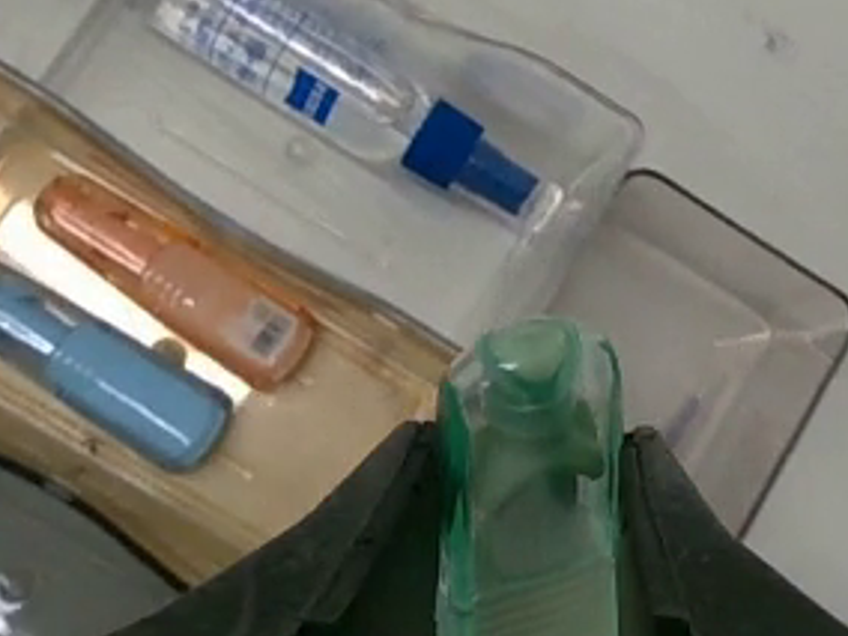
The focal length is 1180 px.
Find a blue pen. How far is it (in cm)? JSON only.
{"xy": [171, 416], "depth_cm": 32.3}
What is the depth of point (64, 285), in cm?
33.3
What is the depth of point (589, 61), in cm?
37.5
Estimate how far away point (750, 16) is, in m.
0.387
